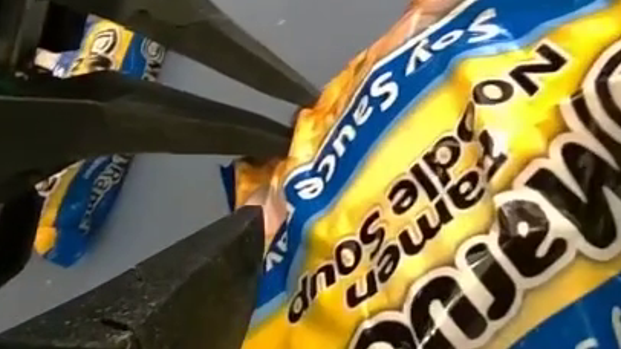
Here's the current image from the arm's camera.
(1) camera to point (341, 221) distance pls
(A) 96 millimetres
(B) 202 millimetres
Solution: (A) 96 millimetres
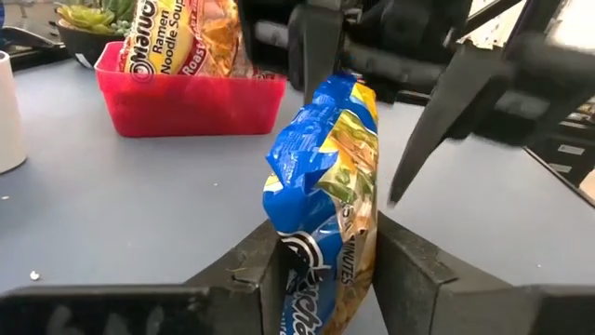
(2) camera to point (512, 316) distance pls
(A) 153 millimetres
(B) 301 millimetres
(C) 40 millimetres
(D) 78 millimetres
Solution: (C) 40 millimetres
